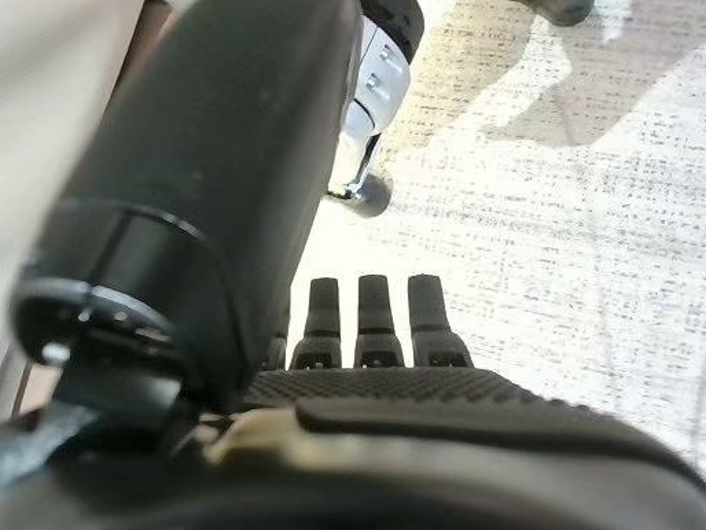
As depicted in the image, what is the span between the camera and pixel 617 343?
1.688 ft

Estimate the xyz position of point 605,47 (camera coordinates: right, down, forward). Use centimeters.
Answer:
(30.1, -26.3, 53.5)

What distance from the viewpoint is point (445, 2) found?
567mm

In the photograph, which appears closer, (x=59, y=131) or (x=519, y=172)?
(x=59, y=131)

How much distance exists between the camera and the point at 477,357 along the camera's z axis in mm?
537

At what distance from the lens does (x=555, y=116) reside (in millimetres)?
539

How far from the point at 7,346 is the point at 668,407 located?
27.28 inches

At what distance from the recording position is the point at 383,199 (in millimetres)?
552

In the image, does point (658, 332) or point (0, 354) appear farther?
point (658, 332)

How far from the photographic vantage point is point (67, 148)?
0.35 metres

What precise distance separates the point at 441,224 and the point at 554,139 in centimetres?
16.5

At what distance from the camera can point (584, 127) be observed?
53.3cm

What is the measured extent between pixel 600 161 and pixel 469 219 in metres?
0.16

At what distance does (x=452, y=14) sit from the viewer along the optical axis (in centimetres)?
56.5

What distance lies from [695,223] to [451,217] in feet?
0.86

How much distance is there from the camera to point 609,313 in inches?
20.38

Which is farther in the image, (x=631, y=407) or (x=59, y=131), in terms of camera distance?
(x=631, y=407)

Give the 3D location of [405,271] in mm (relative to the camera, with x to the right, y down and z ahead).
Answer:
(69, 8, 554)

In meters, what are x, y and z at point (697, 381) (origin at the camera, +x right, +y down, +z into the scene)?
(0.379, 0.129, 0.499)

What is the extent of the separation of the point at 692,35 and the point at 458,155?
0.29 metres

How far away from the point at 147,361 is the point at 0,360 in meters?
0.43
